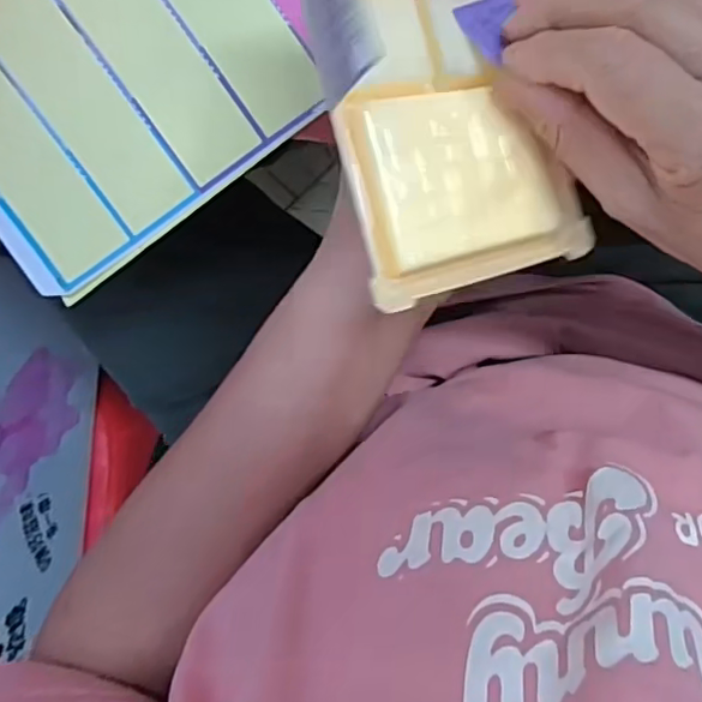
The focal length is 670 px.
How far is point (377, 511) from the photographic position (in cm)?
23.1

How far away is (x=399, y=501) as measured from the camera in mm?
232

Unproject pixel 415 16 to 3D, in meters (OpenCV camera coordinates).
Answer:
(0.022, -0.108, 0.198)

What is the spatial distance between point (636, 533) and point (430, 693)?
0.237 ft

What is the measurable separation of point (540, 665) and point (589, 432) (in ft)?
0.292

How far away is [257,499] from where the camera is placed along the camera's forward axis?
0.864ft

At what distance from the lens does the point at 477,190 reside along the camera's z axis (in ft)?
0.667

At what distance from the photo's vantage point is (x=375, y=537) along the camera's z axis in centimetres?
22.3

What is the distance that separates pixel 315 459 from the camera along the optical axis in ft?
0.867

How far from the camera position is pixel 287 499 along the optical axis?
0.866 ft

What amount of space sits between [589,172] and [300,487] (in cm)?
15.4

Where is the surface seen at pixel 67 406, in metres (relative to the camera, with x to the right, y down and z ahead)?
(-0.232, 0.036, 0.649)

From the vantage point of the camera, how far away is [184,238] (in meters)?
0.379

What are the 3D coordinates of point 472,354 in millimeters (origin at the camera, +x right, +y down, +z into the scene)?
(65, -1, 338)

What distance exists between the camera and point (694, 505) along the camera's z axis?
8.42 inches
